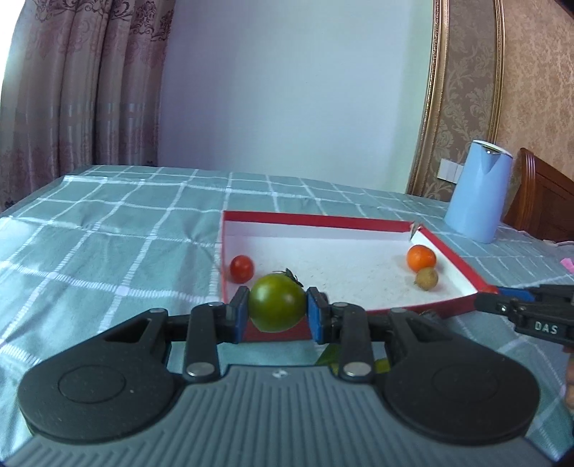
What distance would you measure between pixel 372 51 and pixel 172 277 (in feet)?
3.903

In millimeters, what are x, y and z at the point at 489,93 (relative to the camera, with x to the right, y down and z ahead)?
(951, -610, 814)

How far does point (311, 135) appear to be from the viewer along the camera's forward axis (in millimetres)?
1130

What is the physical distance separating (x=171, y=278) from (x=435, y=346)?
241 mm

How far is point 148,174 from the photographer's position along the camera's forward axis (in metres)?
0.553

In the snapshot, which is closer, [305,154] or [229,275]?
[229,275]

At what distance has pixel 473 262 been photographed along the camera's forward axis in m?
0.388

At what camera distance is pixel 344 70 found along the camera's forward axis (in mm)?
997

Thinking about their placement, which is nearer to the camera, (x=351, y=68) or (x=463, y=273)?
(x=463, y=273)

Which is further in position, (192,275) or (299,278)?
(299,278)

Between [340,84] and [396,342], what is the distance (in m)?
1.176

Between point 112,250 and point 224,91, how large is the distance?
41.29 inches

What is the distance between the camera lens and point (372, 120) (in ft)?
3.487

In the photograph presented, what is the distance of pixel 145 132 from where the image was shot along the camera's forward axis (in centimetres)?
114.4

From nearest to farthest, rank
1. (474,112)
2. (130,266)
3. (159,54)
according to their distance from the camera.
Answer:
1. (130,266)
2. (474,112)
3. (159,54)

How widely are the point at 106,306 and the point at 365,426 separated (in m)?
0.230

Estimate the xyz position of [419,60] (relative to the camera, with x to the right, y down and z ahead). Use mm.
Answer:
(625, -748, 906)

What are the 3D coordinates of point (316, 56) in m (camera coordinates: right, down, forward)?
(0.161, -0.743, 0.988)

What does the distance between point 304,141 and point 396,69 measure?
1.813 ft

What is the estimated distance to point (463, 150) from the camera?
0.946 meters

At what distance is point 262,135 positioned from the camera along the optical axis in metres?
1.157

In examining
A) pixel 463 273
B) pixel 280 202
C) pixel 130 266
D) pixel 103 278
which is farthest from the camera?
pixel 280 202

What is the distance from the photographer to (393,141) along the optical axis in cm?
107.8
